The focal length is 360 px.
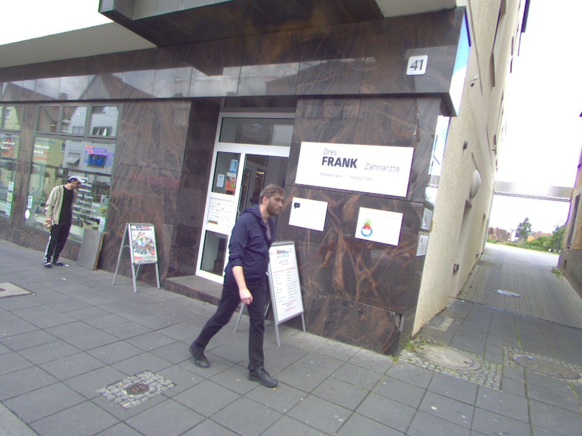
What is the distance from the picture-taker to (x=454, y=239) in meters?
6.71

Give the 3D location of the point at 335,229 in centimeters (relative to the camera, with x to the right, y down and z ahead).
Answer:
(54, 13, 441)

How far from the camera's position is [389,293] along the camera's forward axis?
13.1 feet

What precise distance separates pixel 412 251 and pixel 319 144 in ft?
5.66

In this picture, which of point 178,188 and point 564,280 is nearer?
point 178,188

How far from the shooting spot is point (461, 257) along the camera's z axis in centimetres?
890

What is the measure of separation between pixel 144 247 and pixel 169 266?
0.49 m

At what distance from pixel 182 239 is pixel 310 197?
2.55m

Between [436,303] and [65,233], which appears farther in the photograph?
[65,233]

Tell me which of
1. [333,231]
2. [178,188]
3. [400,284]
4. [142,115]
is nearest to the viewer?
[400,284]

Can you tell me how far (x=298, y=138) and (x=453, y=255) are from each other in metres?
4.07

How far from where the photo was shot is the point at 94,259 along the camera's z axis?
264 inches

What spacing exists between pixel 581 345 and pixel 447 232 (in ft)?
9.78

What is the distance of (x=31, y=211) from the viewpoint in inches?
339

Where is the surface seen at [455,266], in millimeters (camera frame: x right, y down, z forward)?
(3369, 950, 7358)

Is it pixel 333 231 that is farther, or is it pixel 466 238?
pixel 466 238

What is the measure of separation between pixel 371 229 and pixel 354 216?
261mm

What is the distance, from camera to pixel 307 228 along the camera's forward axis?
4641 millimetres

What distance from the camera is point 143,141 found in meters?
6.33

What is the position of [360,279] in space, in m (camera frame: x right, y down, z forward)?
(0.82, 0.69, 4.19)

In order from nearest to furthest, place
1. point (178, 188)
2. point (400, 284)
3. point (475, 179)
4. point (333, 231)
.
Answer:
point (400, 284), point (333, 231), point (178, 188), point (475, 179)

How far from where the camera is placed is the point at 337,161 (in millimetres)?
4463

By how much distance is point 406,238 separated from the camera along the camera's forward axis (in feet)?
13.0
